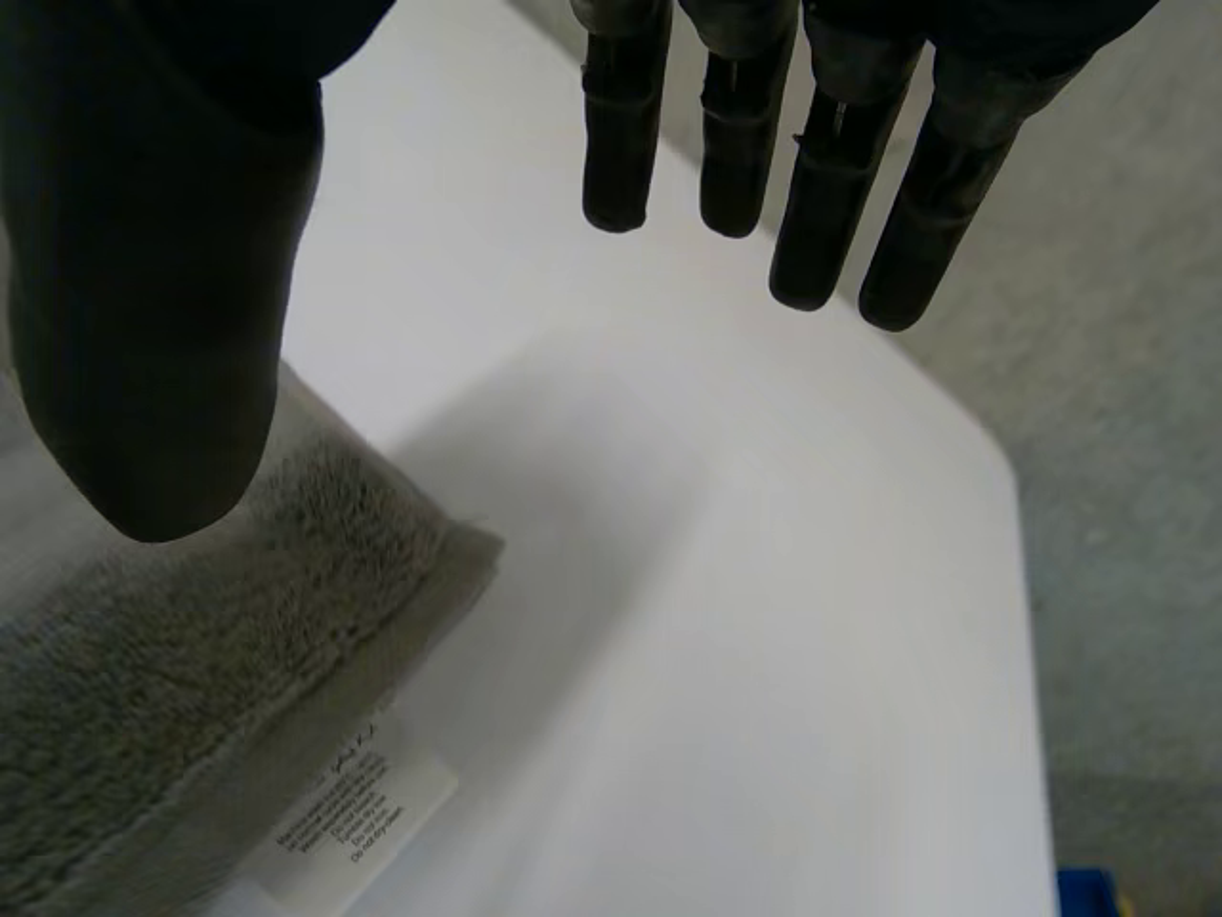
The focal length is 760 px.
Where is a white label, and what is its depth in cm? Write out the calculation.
Position in the image: (354, 812)
Opposite edges: (312, 789), (391, 862)
Span in the image = sqrt((391 - 312)^2 + (862 - 789)^2) = 108 px
Actual span: about 2.6 cm
Distance = focal length * actual span / span in the image = 760 * 2.6 / 108 = 18.3 cm
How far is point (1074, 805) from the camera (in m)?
0.769
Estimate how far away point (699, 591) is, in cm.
29.1
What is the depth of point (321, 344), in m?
0.264
